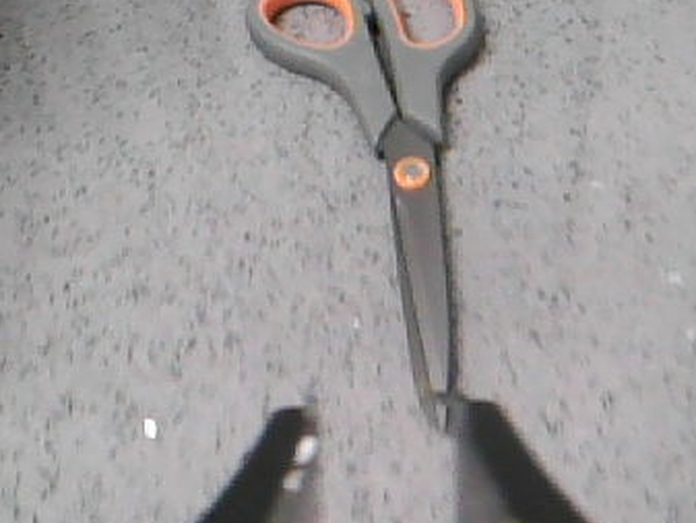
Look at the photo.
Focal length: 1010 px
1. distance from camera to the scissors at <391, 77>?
33.8 cm
